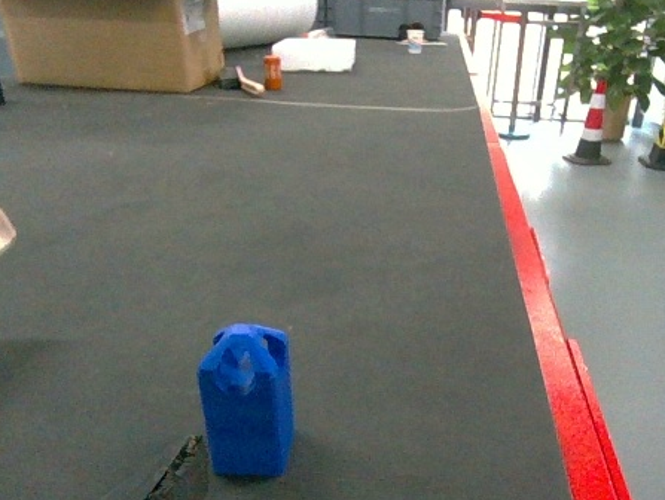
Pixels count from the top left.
camera depth of the dark mat seen at (x=350, y=232) ... 760 millimetres
camera depth of the spot at (x=29, y=357) ... 509 millimetres
depth reading for the red edge strip seen at (x=549, y=337) ... 524 millimetres
